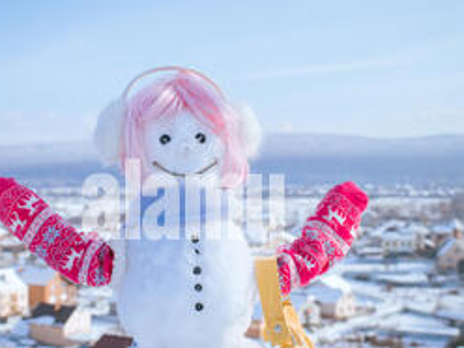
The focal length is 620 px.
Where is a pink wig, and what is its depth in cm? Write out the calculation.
Position in the image: (199, 107)
Edges: (128, 101), (242, 139)
Apparent span = sqrt((242 - 128)**2 + (139 - 101)**2) = 120 px
Actual span ~ 19.1 cm
Distance from the camera = focal length * actual span / apparent span = 620 * 19.1 / 120 = 98.7 cm
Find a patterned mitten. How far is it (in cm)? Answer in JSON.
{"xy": [49, 232], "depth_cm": 99.6}
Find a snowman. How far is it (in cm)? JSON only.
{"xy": [186, 337], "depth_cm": 93.1}
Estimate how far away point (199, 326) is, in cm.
92.6
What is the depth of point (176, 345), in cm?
94.3
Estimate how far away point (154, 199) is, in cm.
98.0
